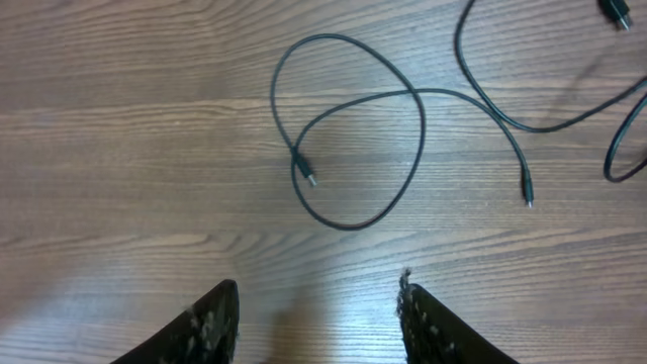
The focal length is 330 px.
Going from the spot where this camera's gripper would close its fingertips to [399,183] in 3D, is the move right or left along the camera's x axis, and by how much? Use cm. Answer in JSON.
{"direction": "right", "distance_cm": 8.6}

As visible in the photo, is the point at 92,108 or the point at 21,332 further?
the point at 21,332

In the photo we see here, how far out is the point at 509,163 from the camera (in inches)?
14.04

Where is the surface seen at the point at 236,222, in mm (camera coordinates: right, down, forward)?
(-108, 50, 402)

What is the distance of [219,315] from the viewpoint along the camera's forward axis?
0.078m

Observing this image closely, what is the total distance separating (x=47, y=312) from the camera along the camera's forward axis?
455mm

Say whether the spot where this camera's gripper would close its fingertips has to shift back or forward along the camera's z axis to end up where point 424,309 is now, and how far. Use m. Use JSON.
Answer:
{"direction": "back", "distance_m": 0.019}

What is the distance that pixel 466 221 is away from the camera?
372mm

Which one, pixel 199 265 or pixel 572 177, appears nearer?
pixel 572 177

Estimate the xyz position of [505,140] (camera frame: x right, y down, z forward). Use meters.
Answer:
(0.196, -0.046, 0.353)

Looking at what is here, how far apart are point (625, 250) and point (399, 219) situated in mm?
248

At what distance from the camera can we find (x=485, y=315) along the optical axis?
1.276 ft

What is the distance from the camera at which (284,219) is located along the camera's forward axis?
395 millimetres

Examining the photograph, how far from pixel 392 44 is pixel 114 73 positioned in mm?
325

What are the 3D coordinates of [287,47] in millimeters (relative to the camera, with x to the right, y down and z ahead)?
(-41, -149, 361)

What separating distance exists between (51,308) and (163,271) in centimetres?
18.4

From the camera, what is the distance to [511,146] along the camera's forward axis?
13.92 inches

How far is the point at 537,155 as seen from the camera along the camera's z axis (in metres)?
0.352

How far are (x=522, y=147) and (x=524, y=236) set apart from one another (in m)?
0.101

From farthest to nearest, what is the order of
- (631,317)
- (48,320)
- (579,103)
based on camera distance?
(48,320) → (631,317) → (579,103)

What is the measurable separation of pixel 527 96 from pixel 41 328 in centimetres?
69.1

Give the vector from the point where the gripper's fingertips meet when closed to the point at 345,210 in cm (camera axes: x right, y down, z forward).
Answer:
(2.5, -0.1, 29.0)

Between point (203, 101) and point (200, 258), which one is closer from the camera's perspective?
point (203, 101)

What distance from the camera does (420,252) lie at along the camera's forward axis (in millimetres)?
384

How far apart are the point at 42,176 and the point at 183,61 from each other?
0.245 m

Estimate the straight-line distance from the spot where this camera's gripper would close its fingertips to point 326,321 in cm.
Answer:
34.6

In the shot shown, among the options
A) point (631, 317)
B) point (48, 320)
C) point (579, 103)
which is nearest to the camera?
point (579, 103)
